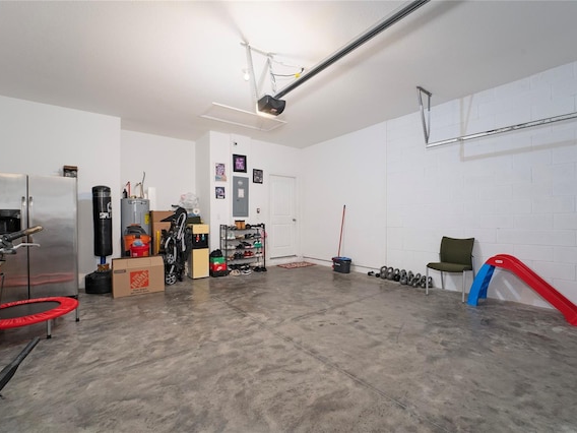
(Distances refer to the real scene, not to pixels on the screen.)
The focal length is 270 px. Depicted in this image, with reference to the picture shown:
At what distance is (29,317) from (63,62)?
296cm

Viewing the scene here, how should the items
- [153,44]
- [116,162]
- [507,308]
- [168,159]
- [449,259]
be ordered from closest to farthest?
[153,44], [507,308], [449,259], [116,162], [168,159]

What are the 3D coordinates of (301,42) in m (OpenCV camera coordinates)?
(0.14, -1.91, 2.91)

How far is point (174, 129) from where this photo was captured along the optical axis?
18.9 ft

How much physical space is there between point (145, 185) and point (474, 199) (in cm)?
639

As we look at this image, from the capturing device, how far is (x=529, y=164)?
3618 millimetres

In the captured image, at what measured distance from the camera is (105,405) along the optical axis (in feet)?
5.82

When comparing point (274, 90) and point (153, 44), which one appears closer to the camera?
point (153, 44)

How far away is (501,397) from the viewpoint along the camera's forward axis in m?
1.79

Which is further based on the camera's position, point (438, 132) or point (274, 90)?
point (438, 132)

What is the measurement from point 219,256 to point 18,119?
3.94 meters

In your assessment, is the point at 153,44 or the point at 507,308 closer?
the point at 153,44

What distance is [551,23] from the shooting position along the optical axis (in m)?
2.60

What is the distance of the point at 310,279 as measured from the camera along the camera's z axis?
17.3ft

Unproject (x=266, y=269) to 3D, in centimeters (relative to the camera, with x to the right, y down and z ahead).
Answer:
(-51, 125, 628)

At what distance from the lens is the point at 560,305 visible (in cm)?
308

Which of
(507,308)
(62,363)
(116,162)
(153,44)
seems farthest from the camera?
(116,162)

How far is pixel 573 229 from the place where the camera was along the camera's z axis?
3.28m

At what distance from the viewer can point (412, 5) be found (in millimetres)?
2049

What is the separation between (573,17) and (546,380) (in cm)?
331

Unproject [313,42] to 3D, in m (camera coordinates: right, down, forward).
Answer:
(0.27, -1.91, 2.91)

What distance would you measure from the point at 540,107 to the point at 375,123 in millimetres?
2576

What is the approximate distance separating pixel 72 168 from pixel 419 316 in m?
5.75
